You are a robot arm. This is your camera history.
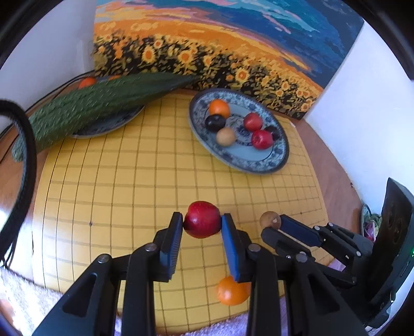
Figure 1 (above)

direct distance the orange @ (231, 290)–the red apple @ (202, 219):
7.8 cm.
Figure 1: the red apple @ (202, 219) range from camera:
11.2 cm.
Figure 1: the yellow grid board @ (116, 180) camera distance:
15.9 cm.
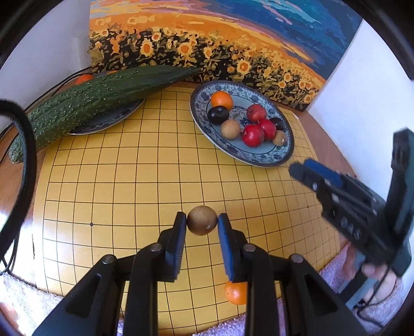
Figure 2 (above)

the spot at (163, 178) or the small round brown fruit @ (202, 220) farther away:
The spot at (163, 178).
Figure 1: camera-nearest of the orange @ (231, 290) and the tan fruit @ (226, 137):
The orange.
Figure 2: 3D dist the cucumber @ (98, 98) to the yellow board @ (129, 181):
10.0 cm.
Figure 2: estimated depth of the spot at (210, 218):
11.4 cm.
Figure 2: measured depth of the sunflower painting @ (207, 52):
20.5 cm.
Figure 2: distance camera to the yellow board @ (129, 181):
15.5 cm.
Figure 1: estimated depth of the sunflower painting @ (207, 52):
20.6 cm.
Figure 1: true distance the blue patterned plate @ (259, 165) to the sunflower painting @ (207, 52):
20.6 cm.
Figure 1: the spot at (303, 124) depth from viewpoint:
35.0 cm.
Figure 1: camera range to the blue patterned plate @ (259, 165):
21.2 cm.
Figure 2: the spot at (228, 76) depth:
25.3 cm.
